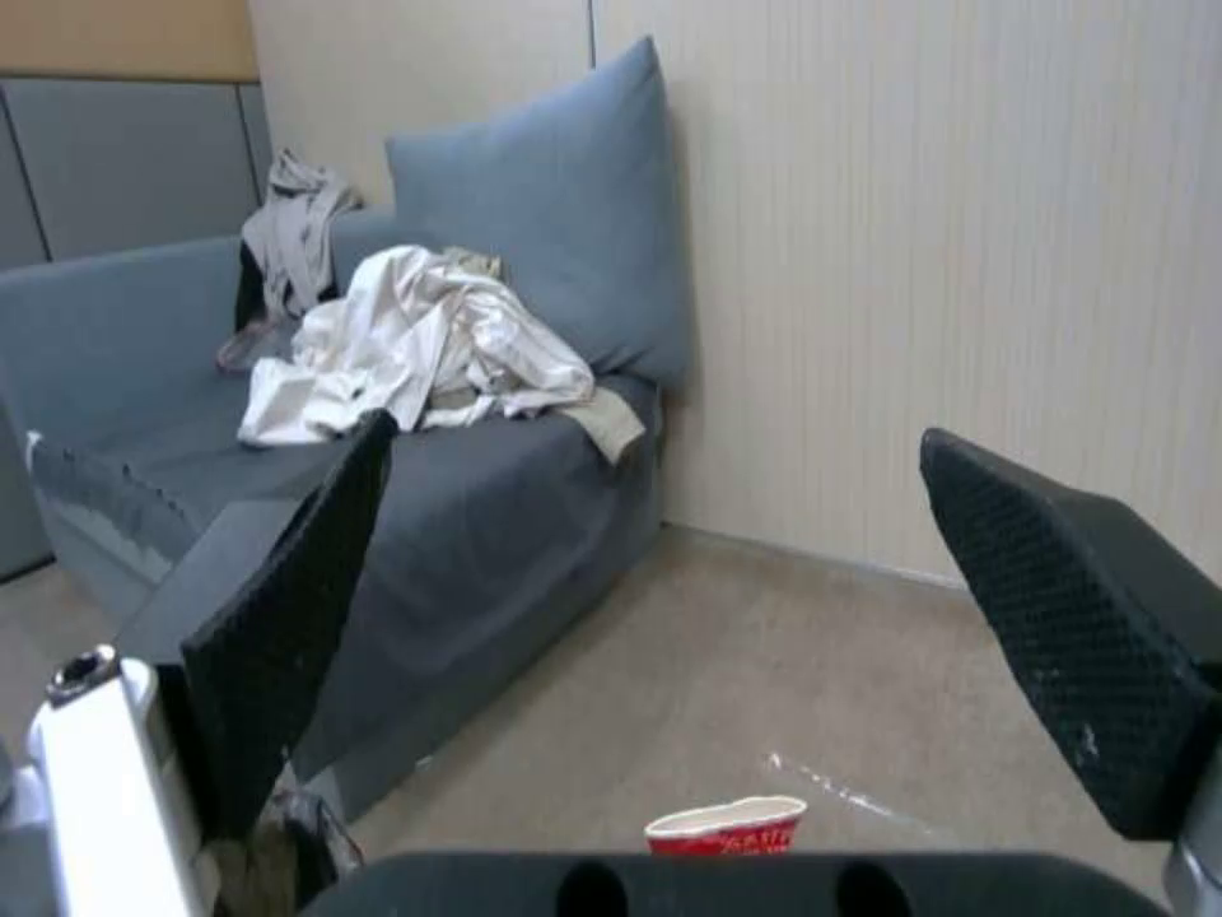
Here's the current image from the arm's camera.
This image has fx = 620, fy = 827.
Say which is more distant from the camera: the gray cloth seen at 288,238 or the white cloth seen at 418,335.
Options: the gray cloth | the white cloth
the gray cloth
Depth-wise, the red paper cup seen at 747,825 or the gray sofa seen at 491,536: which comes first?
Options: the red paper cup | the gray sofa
the red paper cup
